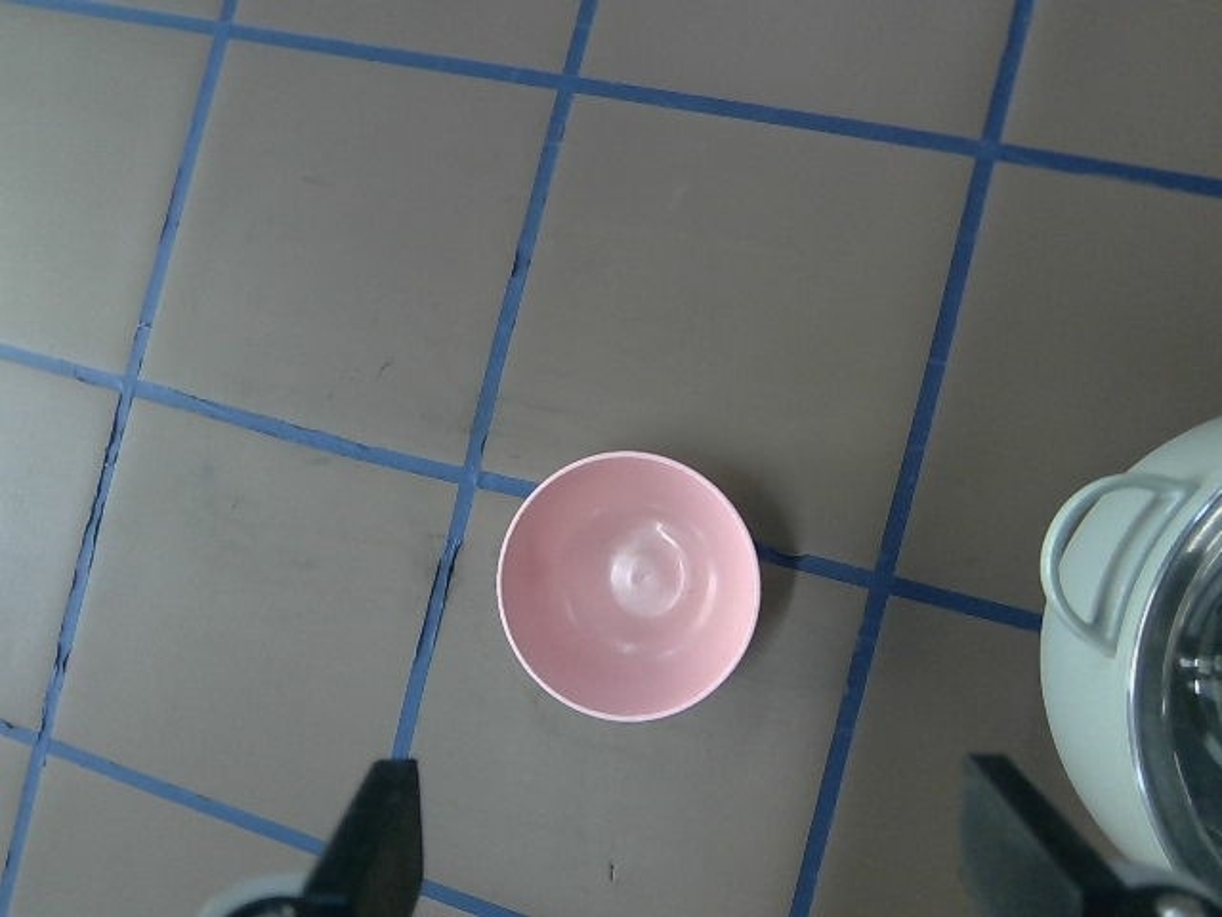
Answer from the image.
**Give your best guess for how wide the pink bowl is.**
13 cm

**In this picture, how far from the camera is the pot?**
35 cm

